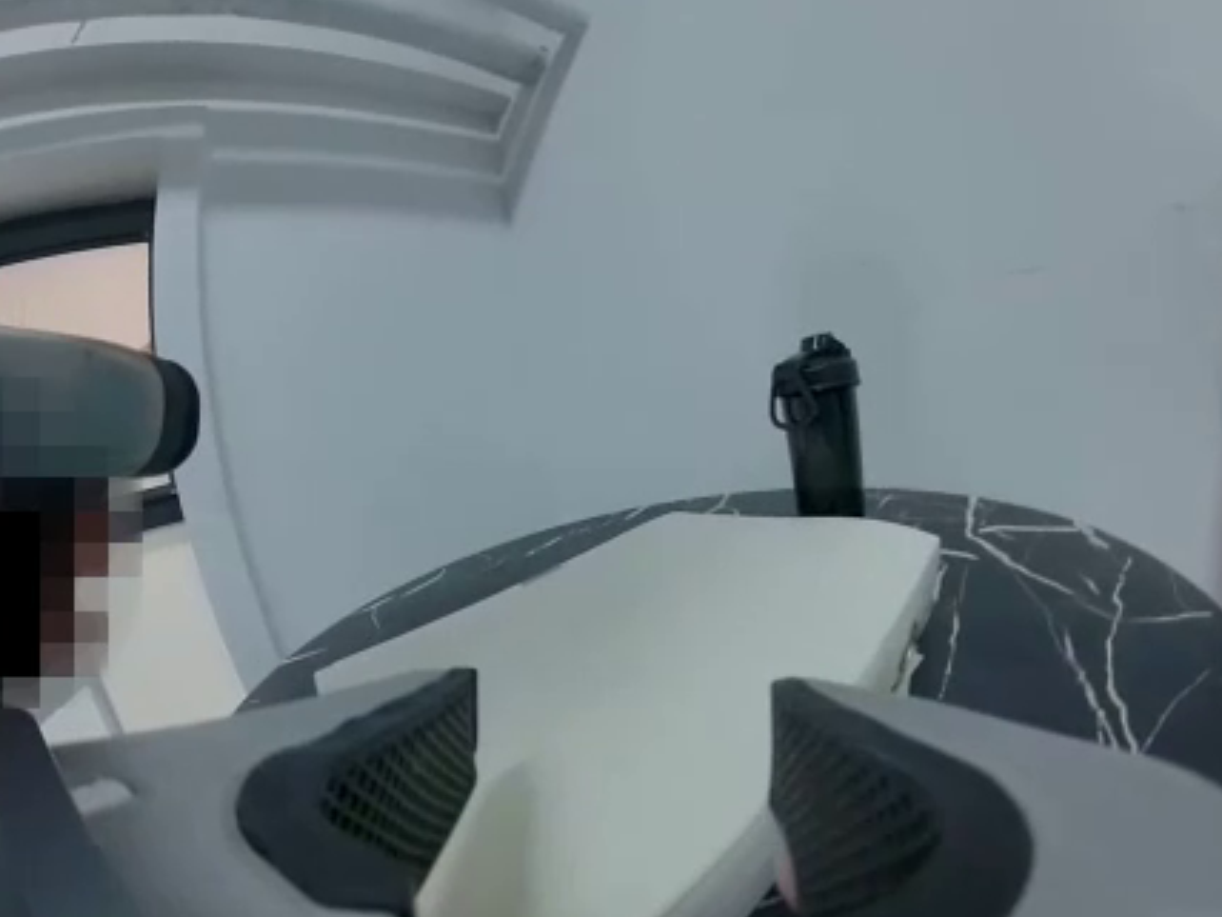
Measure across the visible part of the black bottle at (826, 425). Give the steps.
Real size ≈ 8.1 cm
Endpoints: (778, 428), (858, 424)
Size in pixels = sqrt((858 - 778)^2 + (428 - 424)^2) = 80 px
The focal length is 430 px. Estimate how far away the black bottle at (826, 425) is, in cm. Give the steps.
Distance from the camera = focal length * real size / size in pixels = 430 * 8.1 / 80 = 43.5 cm
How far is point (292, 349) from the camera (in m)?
0.942
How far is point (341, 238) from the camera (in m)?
1.014
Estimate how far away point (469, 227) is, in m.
1.282
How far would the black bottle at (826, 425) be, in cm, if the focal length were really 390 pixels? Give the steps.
Distance from the camera = focal length * real size / size in pixels = 390 * 8.1 / 80 = 39.5 cm
